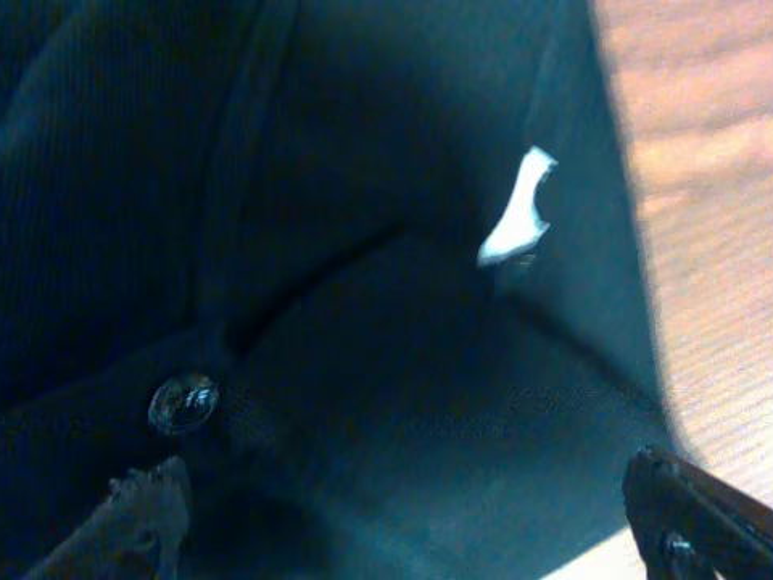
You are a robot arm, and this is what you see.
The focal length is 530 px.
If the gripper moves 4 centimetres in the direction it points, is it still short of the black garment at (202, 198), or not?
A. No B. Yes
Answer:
B
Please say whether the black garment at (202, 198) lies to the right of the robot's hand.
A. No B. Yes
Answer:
A
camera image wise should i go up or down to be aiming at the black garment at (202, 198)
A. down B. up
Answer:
B
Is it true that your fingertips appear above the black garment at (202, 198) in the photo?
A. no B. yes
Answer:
A
